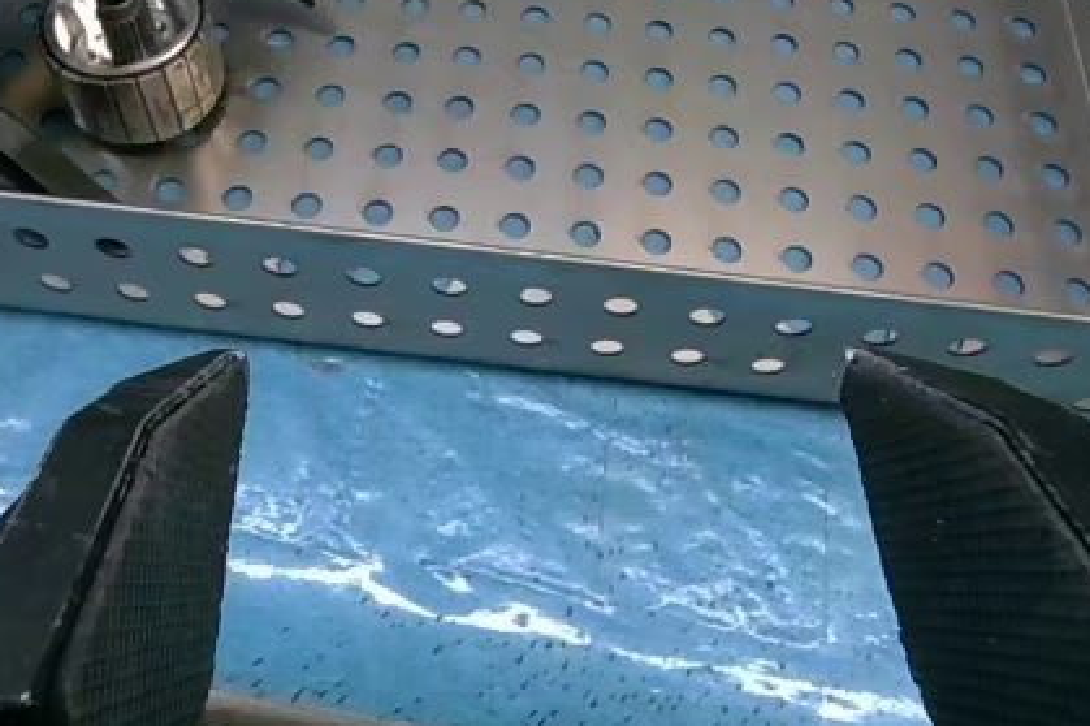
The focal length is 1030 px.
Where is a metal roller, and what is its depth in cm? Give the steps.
Position in the image: (136, 50)
Edge pixels: (55, 81), (212, 25)
Span in the image = √((212 − 55)² + (81 − 25)²) = 167 px
Physical span ≈ 3.4 cm
Depth = focal length × physical span / span in the image = 1030 × 3.4 / 167 = 21.0 cm
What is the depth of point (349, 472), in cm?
19.0
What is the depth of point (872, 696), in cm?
17.3
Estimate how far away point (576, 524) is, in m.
0.186
